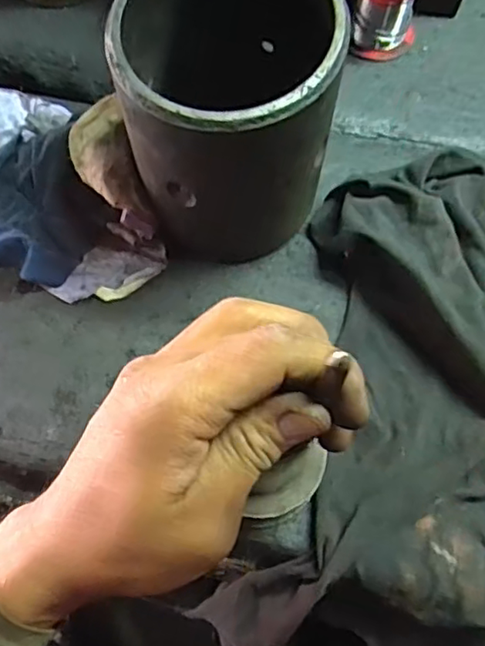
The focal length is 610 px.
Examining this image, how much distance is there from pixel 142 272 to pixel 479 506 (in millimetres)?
237

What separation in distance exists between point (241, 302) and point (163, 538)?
0.098 m

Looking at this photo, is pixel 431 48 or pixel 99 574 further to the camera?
pixel 431 48

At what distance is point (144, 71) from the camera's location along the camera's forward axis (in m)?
0.345

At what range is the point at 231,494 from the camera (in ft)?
0.684

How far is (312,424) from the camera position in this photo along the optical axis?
209 millimetres

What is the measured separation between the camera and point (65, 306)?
0.376 m

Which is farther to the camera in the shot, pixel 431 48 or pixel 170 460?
pixel 431 48

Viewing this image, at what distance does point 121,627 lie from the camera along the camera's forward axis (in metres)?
0.981

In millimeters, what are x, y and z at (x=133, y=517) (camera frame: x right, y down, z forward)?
(-37, 66, 197)

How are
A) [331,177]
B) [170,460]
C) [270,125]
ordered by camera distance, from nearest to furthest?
[170,460] → [270,125] → [331,177]

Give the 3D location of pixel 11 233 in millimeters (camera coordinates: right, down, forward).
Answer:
(-146, -55, 378)

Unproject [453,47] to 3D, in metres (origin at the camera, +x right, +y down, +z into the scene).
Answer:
(0.150, -0.196, 0.470)

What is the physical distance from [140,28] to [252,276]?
0.494 ft

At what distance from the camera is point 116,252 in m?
0.390

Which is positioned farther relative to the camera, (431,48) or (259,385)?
(431,48)

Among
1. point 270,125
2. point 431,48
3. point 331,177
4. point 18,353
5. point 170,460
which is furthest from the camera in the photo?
point 431,48

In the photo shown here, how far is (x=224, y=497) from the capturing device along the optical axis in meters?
0.207

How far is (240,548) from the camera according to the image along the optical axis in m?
0.331

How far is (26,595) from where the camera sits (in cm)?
21.5

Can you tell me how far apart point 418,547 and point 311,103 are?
0.735 ft

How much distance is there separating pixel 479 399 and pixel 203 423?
20.6 cm

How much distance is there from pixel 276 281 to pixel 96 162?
13.0 cm
